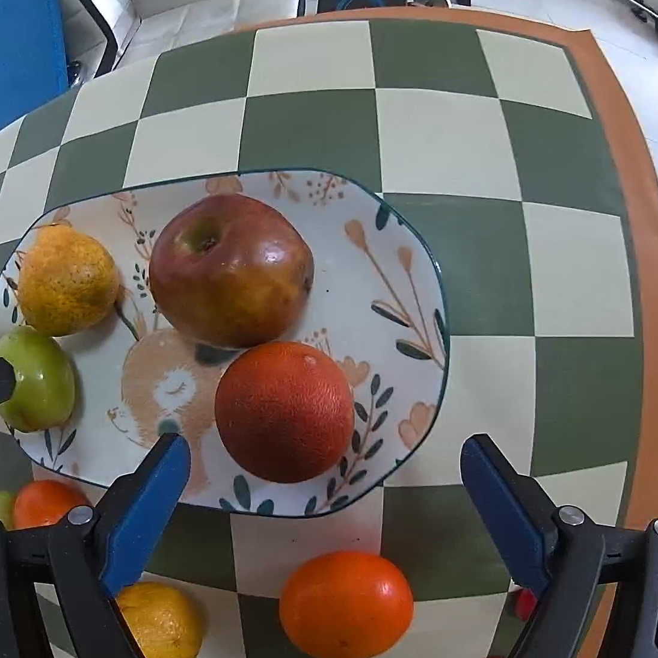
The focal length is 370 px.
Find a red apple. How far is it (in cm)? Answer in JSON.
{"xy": [231, 270], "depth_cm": 12.1}
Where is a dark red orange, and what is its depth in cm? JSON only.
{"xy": [285, 412], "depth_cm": 12.0}
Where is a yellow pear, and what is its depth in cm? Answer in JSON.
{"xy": [67, 282], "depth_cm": 14.0}
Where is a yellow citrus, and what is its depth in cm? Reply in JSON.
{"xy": [165, 625], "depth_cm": 13.4}
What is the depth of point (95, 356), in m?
0.183
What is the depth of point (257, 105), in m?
0.192
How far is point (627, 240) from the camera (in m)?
0.165
